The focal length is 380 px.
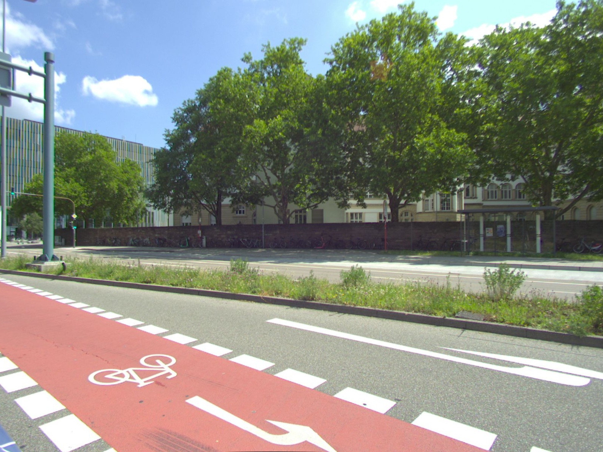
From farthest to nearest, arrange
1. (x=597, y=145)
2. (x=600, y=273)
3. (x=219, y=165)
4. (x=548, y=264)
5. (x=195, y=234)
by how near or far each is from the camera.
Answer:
(x=195, y=234), (x=219, y=165), (x=597, y=145), (x=548, y=264), (x=600, y=273)

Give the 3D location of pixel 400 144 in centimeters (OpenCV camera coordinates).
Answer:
(828, -673, 3236)

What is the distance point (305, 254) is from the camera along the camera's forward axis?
27.2 meters

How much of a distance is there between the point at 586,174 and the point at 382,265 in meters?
19.8

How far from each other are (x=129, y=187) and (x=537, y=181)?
161 ft

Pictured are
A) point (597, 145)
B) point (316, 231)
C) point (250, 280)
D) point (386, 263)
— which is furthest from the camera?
point (316, 231)

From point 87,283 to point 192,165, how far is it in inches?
973

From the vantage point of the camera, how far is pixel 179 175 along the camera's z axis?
33856mm

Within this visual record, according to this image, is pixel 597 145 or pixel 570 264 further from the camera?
pixel 597 145

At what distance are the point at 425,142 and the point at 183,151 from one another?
27.1 m

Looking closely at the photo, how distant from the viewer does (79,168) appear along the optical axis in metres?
49.3

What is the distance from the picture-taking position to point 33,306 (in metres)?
7.03

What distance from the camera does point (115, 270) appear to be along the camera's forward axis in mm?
11131

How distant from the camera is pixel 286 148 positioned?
2666 centimetres

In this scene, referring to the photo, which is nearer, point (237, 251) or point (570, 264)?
point (570, 264)

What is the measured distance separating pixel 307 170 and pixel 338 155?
2490 mm

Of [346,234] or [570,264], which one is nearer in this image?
[570,264]

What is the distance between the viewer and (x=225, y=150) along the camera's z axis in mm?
31053

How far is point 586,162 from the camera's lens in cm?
2831

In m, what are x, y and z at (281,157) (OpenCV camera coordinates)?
(-1.42, -4.68, 26.32)

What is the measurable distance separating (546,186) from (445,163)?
39.3 ft

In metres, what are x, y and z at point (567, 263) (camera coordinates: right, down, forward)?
(11.55, 1.59, 17.29)

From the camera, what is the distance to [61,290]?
8967 mm
